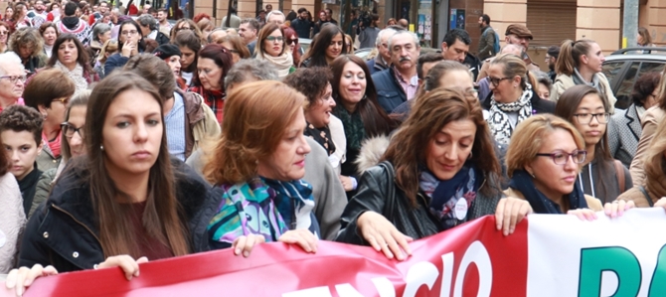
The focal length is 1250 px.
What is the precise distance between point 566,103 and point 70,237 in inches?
134

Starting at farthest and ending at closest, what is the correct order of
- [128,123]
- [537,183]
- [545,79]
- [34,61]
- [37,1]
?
[37,1] > [34,61] > [545,79] > [537,183] > [128,123]

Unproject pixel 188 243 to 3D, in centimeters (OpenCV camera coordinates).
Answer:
(-46, 31, 406)

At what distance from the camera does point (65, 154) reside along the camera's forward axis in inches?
225

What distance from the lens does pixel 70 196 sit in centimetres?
386

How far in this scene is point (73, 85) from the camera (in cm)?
717

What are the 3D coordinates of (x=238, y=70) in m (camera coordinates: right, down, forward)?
(-0.54, -0.45, 7.15)

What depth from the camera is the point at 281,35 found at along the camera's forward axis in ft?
35.7

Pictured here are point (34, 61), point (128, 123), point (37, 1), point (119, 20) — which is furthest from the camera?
point (37, 1)

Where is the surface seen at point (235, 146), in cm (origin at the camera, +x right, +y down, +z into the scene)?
(-33, -1, 430)

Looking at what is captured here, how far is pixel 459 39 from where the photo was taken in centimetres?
1142

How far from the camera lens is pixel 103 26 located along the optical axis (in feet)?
52.6

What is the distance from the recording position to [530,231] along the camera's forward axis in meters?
4.49

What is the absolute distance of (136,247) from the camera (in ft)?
12.9

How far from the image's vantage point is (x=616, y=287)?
4.60 meters

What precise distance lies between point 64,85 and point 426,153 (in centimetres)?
310

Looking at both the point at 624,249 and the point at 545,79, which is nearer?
the point at 624,249

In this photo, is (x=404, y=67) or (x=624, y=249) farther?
(x=404, y=67)

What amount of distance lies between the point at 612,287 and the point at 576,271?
16cm

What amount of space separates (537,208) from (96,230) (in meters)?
1.81

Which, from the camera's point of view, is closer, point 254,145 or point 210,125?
point 254,145

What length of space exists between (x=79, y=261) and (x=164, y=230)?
0.31 m

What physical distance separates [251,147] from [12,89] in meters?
3.57
